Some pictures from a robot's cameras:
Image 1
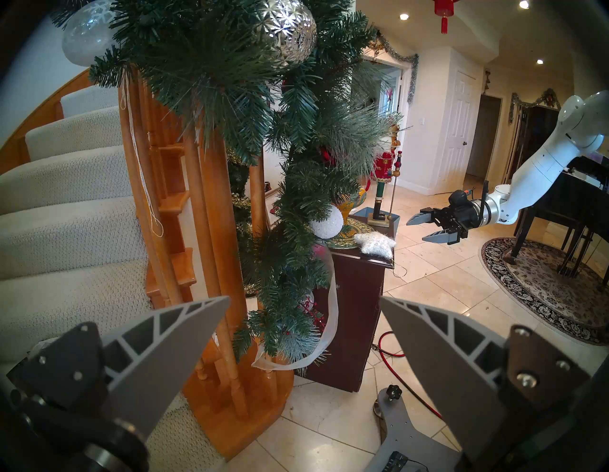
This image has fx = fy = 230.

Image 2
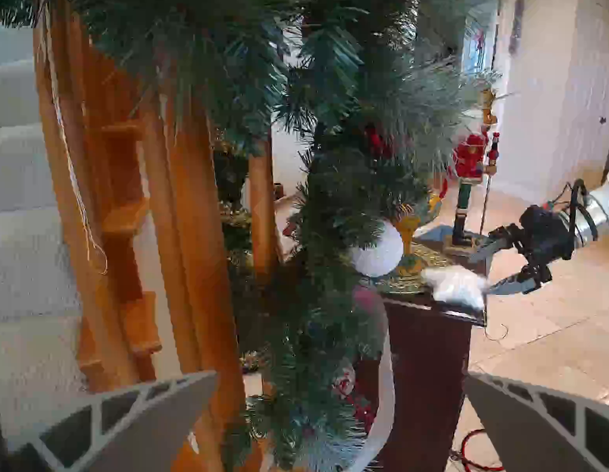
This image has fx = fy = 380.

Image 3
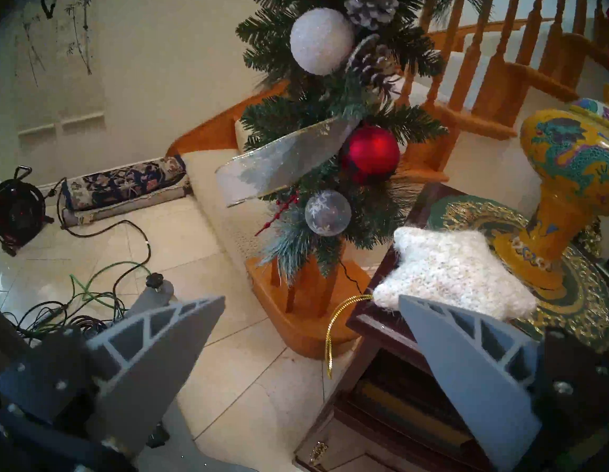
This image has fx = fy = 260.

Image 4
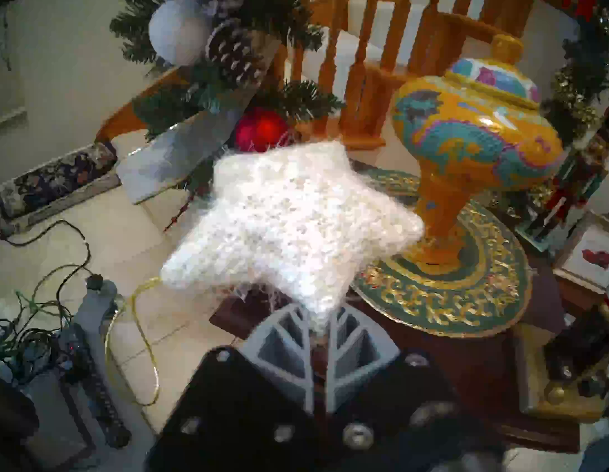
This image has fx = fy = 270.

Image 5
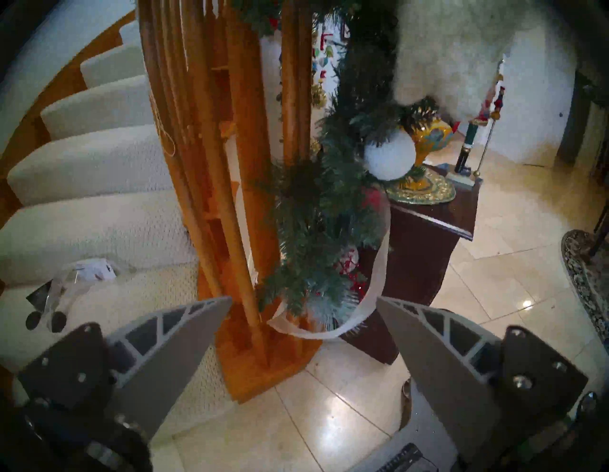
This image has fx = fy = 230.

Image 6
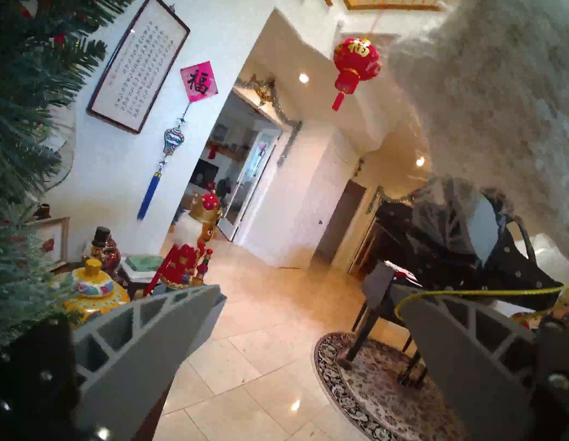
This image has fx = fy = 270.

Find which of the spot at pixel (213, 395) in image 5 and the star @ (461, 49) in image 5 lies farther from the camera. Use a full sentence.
Between the spot at pixel (213, 395) in image 5 and the star @ (461, 49) in image 5, the greater distance from the camera belongs to the spot at pixel (213, 395) in image 5.
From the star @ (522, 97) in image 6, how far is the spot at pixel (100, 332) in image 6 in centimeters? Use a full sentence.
Going straight from the star @ (522, 97) in image 6 to the spot at pixel (100, 332) in image 6 covers 14.0 cm.
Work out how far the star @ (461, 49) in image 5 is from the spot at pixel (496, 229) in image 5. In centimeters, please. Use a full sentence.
The star @ (461, 49) in image 5 and the spot at pixel (496, 229) in image 5 are 205.7 cm apart.
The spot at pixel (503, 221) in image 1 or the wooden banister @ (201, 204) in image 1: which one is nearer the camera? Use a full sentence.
Of the spot at pixel (503, 221) in image 1 and the wooden banister @ (201, 204) in image 1, the shallower in depth is the wooden banister @ (201, 204) in image 1.
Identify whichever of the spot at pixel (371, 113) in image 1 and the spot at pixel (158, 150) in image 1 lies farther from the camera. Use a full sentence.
Depth comparison of the spot at pixel (371, 113) in image 1 and the spot at pixel (158, 150) in image 1: the farther is the spot at pixel (158, 150) in image 1.
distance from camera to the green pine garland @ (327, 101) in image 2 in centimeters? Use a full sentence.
Relative to the camera, the green pine garland @ (327, 101) in image 2 sits at a depth of 30.1 cm.
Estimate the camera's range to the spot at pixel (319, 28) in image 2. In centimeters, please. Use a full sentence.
The spot at pixel (319, 28) in image 2 has a depth from the camera of 29.8 cm.
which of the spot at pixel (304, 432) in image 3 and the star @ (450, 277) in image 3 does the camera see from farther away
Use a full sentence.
Of the spot at pixel (304, 432) in image 3 and the star @ (450, 277) in image 3, the more distant from the viewpoint is the spot at pixel (304, 432) in image 3.
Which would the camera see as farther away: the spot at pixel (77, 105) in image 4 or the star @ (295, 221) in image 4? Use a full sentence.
Of the spot at pixel (77, 105) in image 4 and the star @ (295, 221) in image 4, the more distant from the viewpoint is the spot at pixel (77, 105) in image 4.
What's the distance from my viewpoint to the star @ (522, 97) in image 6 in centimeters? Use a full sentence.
From the lens, the star @ (522, 97) in image 6 is about 6.5 cm away.
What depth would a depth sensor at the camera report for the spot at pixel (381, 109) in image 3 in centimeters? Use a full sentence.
The distance between the lens and the spot at pixel (381, 109) in image 3 is 34.5 cm.
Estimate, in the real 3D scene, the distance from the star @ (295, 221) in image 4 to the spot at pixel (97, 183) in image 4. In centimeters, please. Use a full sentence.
Measured in 3D, the distance from the star @ (295, 221) in image 4 to the spot at pixel (97, 183) in image 4 is 159.0 cm.
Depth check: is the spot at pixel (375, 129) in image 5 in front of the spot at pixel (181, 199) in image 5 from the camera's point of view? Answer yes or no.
yes
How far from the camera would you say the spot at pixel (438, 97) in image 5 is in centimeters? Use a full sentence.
Along the camera's viewing axis, the spot at pixel (438, 97) in image 5 is 12.2 cm out.
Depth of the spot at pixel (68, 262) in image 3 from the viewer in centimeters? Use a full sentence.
The estimated depth of the spot at pixel (68, 262) in image 3 from the camera is 99.1 cm.
